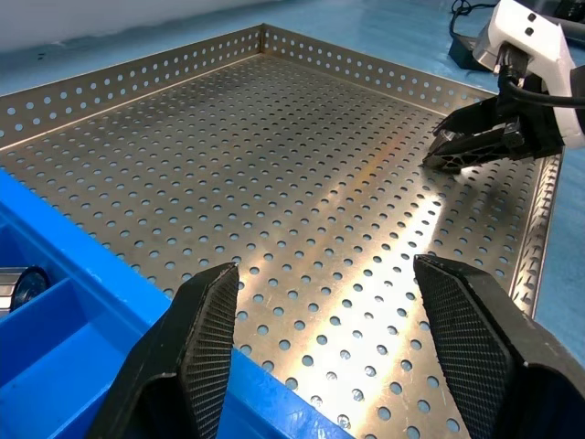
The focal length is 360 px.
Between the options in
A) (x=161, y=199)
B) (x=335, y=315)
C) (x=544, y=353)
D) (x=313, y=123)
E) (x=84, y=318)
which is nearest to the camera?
(x=544, y=353)

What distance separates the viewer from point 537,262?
216 millimetres

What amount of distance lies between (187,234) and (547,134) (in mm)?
280

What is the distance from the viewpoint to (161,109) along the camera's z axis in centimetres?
38.3

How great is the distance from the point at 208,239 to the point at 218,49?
325 millimetres

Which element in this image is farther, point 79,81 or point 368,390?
point 79,81

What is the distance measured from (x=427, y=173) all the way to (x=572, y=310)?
0.525 feet

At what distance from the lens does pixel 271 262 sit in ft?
0.804

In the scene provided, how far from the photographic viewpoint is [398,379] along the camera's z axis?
195mm

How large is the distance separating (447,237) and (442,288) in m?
0.208

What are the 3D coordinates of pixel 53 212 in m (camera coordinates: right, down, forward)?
(-0.114, -0.005, 0.169)

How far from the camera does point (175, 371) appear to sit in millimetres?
62

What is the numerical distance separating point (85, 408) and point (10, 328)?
0.055m

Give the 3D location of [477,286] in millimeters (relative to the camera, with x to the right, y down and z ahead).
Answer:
(40, 14, 78)

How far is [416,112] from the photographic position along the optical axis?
1.459 feet

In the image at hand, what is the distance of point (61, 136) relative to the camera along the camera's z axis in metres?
0.323

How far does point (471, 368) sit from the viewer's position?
74 mm

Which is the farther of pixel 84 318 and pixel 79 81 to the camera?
pixel 79 81

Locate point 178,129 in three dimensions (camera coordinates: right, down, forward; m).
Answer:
(-0.114, -0.093, 0.358)

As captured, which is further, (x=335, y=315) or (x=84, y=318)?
(x=335, y=315)

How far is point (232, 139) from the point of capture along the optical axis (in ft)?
1.175

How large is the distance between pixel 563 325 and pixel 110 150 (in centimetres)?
38.0

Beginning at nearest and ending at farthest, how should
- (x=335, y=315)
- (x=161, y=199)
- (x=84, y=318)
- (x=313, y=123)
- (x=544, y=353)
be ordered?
1. (x=544, y=353)
2. (x=84, y=318)
3. (x=335, y=315)
4. (x=161, y=199)
5. (x=313, y=123)
